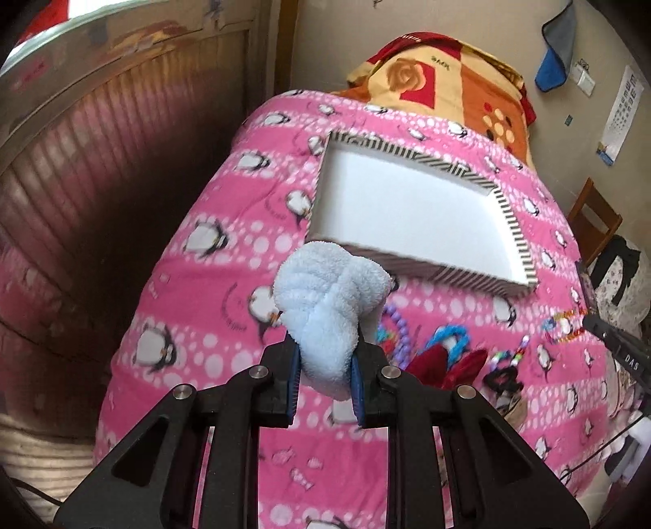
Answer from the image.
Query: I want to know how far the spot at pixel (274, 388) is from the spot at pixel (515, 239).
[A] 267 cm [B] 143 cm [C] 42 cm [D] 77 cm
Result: C
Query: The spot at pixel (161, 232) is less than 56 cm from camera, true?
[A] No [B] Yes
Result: B
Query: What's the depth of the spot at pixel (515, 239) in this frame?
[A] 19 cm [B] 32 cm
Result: B
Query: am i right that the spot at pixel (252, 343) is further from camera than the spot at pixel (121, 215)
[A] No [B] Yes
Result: A
